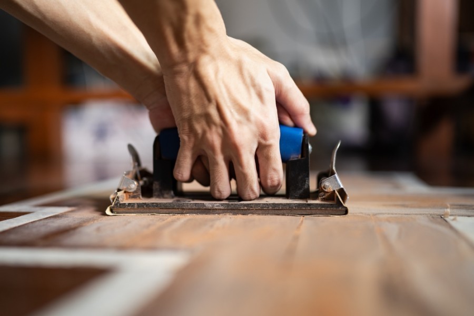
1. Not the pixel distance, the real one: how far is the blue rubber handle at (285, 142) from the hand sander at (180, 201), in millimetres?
103 mm
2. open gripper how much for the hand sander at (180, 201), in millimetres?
88 mm
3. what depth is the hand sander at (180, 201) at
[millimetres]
571 mm
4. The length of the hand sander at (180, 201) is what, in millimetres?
192 mm
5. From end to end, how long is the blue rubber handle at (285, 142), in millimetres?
123 mm
